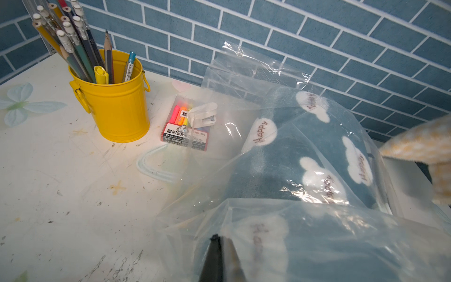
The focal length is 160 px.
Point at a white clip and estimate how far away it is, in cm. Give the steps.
Position in the image: (201, 115)
Edge pixels: (187, 118), (216, 113)
Span in pixels = sqrt((216 - 187)**2 + (118 - 113)**2) = 29 px
Actual span ~ 6.6 cm
Distance from the camera = focal length * actual span / span in pixels = 160 * 6.6 / 29 = 36.4 cm
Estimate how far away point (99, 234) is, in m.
0.219
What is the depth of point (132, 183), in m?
0.266
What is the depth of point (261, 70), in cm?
43.3
